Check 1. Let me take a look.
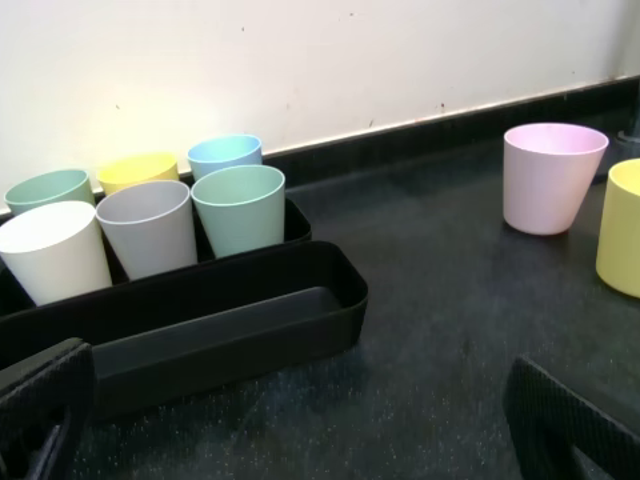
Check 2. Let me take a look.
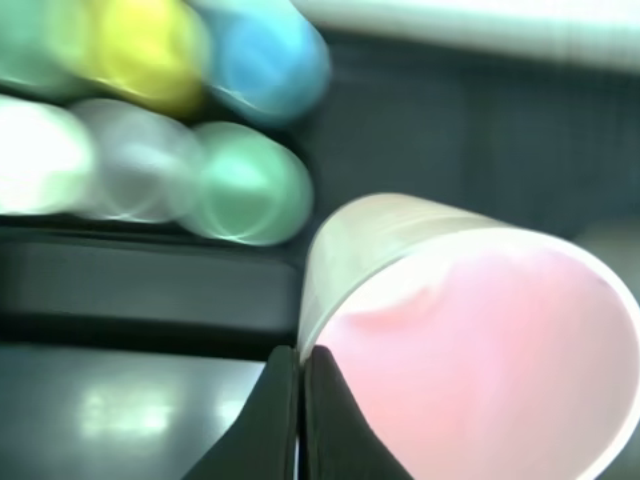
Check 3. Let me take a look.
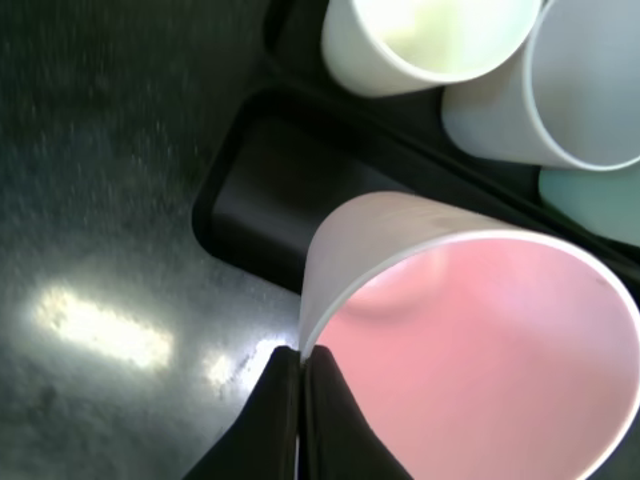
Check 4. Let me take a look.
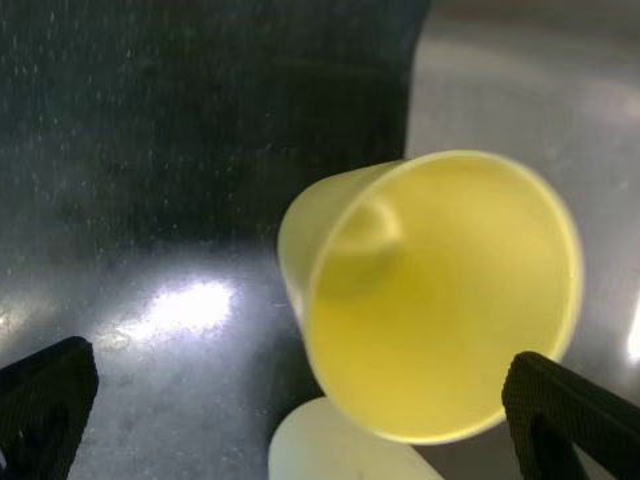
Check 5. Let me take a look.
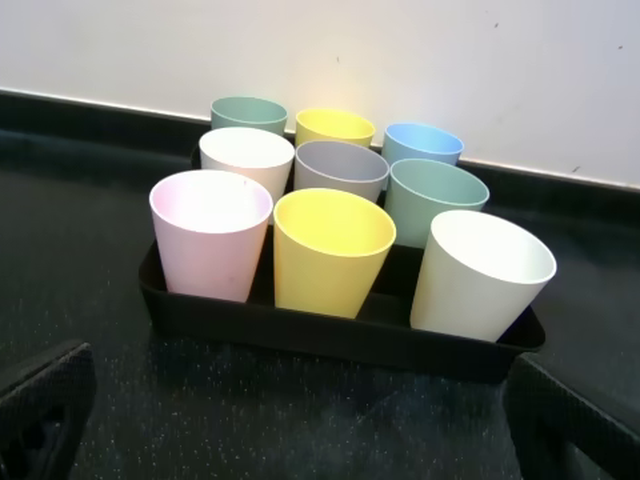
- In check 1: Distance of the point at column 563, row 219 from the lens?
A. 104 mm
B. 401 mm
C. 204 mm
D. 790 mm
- B
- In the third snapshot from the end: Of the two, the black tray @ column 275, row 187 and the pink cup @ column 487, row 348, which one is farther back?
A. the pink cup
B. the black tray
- B
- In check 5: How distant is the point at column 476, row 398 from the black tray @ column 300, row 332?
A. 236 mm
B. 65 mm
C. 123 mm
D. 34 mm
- C
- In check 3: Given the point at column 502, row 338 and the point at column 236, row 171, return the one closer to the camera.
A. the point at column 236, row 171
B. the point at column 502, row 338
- B
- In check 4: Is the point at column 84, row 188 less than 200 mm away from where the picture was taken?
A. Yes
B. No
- A
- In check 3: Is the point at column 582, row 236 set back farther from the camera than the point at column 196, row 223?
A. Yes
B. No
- A
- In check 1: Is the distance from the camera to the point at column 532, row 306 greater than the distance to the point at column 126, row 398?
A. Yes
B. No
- A
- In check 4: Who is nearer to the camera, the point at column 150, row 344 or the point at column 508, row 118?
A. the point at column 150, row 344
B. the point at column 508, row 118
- A
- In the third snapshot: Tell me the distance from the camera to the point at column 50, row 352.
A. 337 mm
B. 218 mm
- B
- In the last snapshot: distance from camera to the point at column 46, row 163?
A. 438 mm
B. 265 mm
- A
